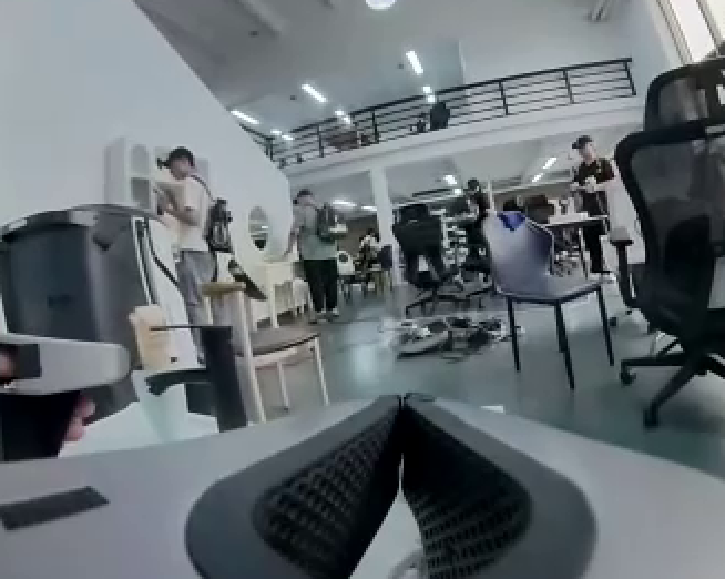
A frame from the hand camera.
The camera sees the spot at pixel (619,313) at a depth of 2.0 m.
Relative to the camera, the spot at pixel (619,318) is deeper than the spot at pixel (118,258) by 0.7 m.
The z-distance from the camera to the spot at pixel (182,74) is 2.8 m.
